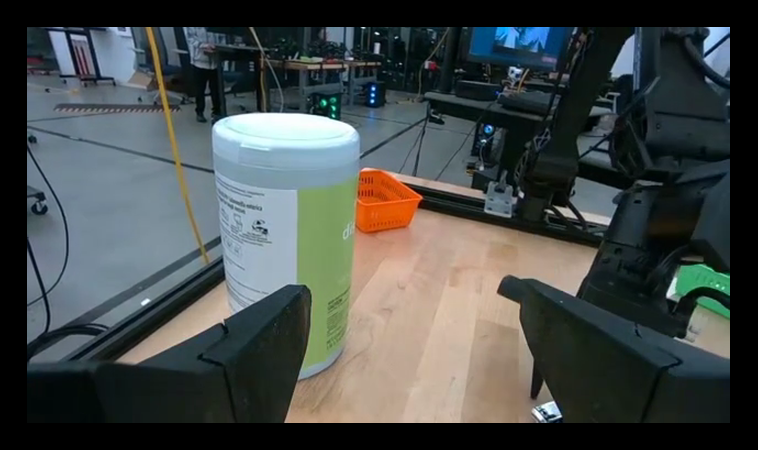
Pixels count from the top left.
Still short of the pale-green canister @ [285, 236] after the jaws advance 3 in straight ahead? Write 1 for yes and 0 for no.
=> 1
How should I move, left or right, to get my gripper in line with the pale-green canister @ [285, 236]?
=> Horizontally, the pale-green canister @ [285, 236] is offset from the gripper to the left.
